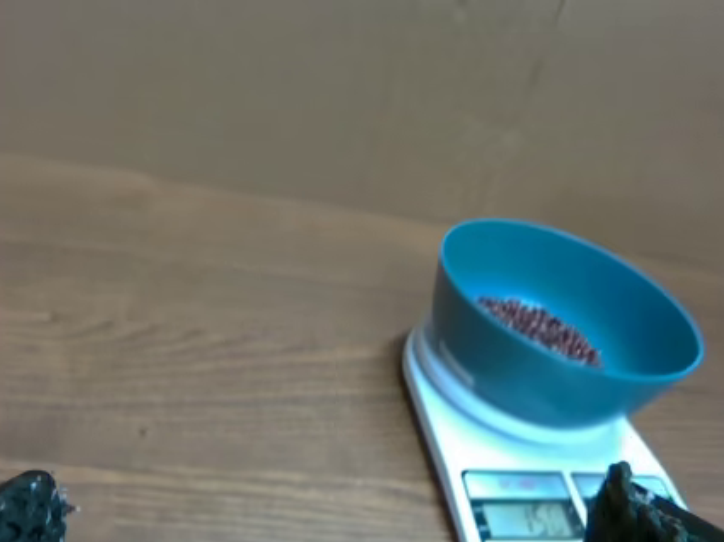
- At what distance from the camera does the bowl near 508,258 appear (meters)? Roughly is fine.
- 0.42 meters
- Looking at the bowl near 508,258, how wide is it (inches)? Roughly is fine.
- 5 inches
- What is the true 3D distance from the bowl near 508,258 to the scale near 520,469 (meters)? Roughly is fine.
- 0.17 meters
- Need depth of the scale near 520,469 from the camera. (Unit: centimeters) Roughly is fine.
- 32 centimeters
